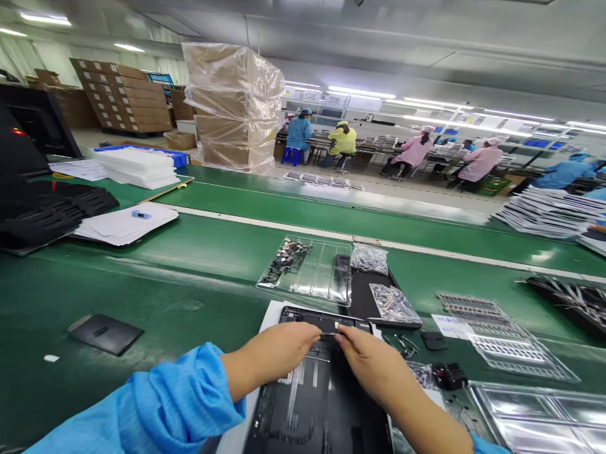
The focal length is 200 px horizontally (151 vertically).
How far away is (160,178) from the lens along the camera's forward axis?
2.683 ft

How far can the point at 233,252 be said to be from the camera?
1.879 feet

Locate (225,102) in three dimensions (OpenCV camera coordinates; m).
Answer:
(-0.399, -0.853, 0.971)

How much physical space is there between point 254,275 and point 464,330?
511 mm

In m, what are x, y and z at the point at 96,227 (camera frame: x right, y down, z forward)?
(-0.610, 0.001, 0.539)

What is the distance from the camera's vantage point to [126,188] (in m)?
0.782

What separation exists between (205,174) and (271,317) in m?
1.345

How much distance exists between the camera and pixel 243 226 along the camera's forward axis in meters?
0.702

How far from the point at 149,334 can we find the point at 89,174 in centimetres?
101.3

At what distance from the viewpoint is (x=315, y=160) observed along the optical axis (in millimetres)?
4742

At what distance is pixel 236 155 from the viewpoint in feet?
3.988

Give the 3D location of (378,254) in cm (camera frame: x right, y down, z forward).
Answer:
(24.0, 11.7, 65.1)

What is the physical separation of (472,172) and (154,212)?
5321 millimetres

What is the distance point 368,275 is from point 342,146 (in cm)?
381.5

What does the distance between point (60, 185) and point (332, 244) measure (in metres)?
1.244

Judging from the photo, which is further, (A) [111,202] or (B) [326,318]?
(A) [111,202]

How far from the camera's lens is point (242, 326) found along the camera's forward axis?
15.28 inches

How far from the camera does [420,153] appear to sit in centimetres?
381.8

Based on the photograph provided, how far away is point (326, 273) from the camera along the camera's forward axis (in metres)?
0.536
